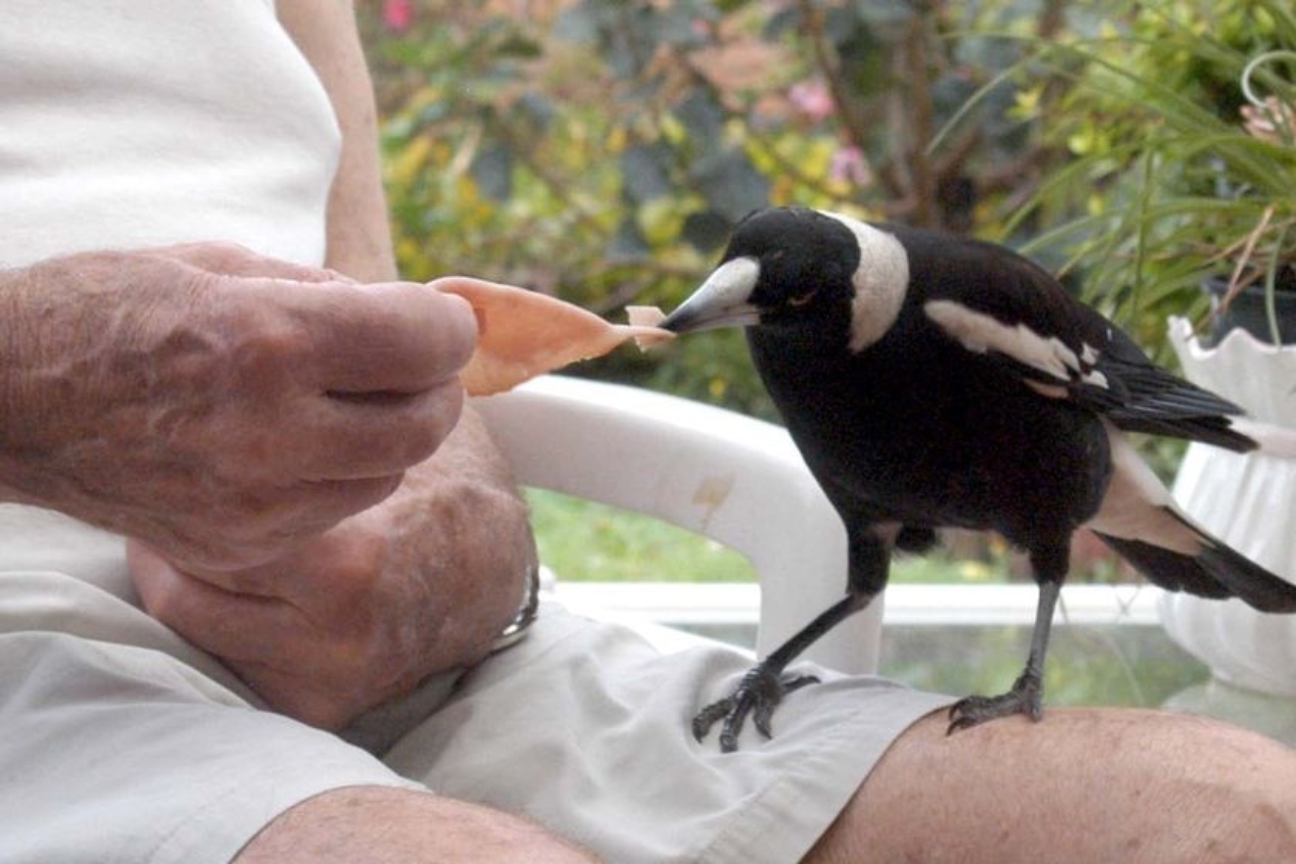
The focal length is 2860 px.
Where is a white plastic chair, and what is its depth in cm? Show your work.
Location: (696, 492)
Edge pixels: (523, 384), (881, 607)
Span in the image = sqrt((881 - 523)^2 + (607 - 384)^2) = 422 px
Physical span: about 17.3 cm
Depth = focal length * physical span / span in the image = 2860 * 17.3 / 422 = 117.2 cm
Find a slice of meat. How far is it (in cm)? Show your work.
Location: (533, 332)
Edge pixels: (431, 283), (668, 338)
Span in the image = sqrt((668 - 431)^2 + (338 - 283)^2) = 243 px
Physical span: about 8.2 cm
Depth = focal length * physical span / span in the image = 2860 * 8.2 / 243 = 96.5 cm
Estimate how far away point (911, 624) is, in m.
1.341
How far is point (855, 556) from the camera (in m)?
1.128
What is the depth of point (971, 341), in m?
1.062
